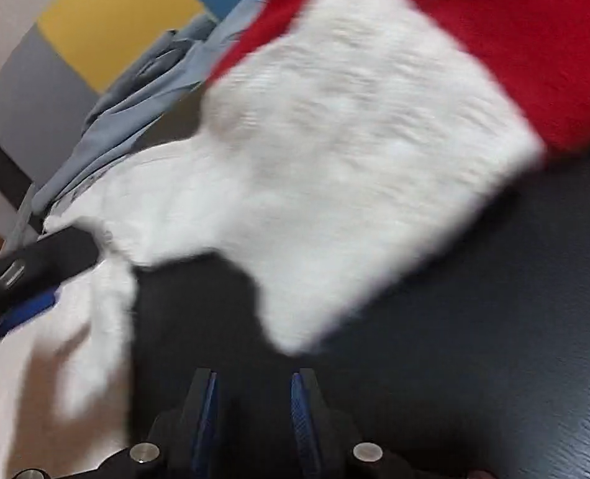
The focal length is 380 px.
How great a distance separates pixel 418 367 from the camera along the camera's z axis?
121 mm

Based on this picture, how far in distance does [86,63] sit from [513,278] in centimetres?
111.9

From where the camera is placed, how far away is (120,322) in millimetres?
219

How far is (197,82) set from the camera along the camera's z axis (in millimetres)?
731

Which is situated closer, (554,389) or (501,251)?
(554,389)

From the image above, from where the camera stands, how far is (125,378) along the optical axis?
0.620 feet

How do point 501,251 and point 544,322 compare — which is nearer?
point 544,322

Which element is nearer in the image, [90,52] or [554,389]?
[554,389]

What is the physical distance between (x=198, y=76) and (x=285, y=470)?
0.79 metres

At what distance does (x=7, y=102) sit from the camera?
882 mm

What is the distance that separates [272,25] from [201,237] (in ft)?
0.49

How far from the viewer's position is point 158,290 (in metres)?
0.23

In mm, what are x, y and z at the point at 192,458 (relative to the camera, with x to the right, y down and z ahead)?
(-22, 48, 72)

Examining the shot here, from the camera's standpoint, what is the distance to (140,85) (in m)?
0.84

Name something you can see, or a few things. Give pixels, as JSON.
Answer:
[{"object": "sleeve", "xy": [348, 166]}]

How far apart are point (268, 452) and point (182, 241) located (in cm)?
14.1

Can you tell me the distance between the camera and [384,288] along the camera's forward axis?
0.15 m

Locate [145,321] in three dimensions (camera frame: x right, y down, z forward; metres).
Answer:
(-0.090, 0.048, 0.213)
